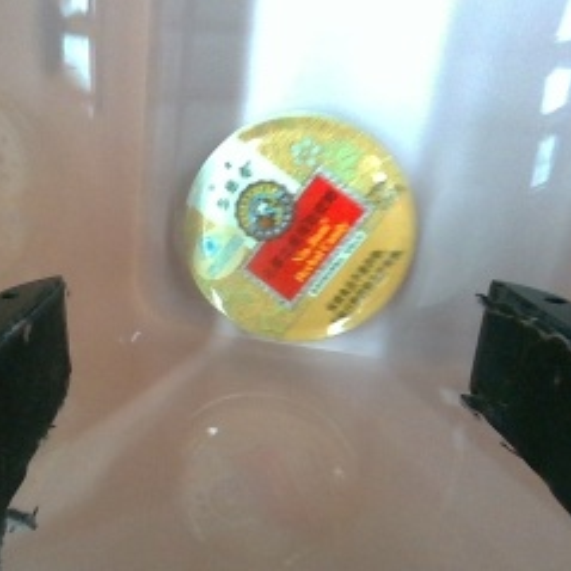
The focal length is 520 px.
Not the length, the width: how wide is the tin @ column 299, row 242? I'd estimate 6.7 cm.
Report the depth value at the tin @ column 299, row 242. Roughly 15.8 cm.
